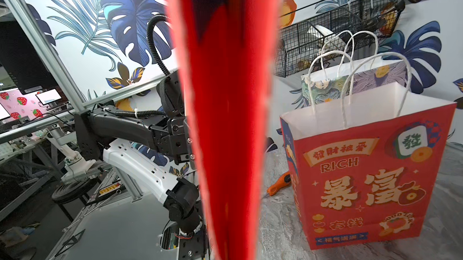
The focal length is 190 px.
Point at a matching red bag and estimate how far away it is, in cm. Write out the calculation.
Position in the image: (364, 176)
Endpoints: (364, 91), (390, 239)
Span in the image = √((390 - 364)² + (239 - 91)²) = 150 px
Real span ≈ 27.9 cm
Distance from the camera = focal length · real span / span in the image = 190 · 27.9 / 150 = 35.3 cm
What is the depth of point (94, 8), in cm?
56.3
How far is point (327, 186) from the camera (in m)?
0.339
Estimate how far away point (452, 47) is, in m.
0.500
